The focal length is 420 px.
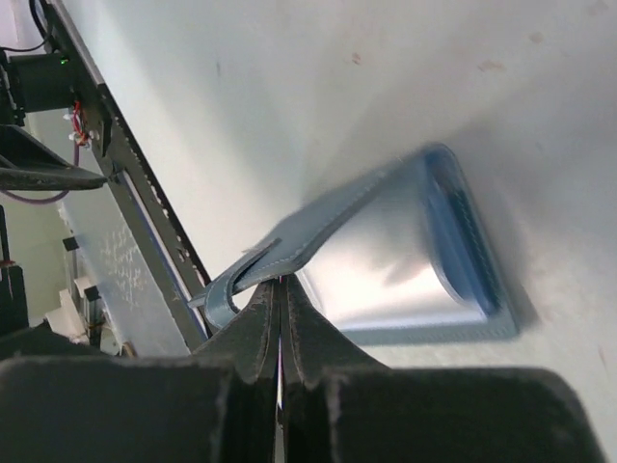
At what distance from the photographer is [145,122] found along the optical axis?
14.88 inches

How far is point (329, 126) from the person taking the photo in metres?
0.20

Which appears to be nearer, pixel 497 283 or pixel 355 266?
pixel 497 283

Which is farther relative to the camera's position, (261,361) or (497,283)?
(497,283)

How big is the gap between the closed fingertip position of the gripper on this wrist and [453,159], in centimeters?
7.8

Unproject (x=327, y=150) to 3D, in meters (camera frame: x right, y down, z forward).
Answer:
(0.009, -0.040, 0.208)

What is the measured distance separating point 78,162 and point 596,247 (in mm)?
656

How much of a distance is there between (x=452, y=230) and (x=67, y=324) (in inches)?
43.28

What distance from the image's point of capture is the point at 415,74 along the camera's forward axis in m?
0.16

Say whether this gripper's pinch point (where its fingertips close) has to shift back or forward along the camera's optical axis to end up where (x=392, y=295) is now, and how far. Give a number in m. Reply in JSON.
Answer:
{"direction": "forward", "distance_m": 0.055}

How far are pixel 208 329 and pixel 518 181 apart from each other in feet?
1.09

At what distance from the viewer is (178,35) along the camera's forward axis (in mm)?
284

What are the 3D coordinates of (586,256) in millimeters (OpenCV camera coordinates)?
(87, 8, 134)

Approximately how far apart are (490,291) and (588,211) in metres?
0.04

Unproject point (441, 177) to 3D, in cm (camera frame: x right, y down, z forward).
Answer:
(5.0, -2.1, 16.1)

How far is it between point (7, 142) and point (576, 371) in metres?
0.27

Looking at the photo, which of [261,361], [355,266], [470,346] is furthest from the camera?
[355,266]

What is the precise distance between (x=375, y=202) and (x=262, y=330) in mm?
118

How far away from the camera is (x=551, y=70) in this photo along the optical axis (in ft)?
0.41

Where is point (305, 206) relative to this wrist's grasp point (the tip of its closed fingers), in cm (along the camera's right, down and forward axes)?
(0.8, -3.1, 8.5)

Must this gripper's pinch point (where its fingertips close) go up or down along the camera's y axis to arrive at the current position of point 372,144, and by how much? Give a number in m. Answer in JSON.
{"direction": "up", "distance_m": 0.055}

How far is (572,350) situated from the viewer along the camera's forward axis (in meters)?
0.15

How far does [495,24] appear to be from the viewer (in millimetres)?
134

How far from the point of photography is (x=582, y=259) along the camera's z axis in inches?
5.35

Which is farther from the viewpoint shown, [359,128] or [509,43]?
[359,128]

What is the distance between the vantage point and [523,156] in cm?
14.0

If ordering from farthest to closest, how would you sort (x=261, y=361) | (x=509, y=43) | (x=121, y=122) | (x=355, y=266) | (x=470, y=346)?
(x=121, y=122) > (x=355, y=266) > (x=470, y=346) > (x=509, y=43) > (x=261, y=361)
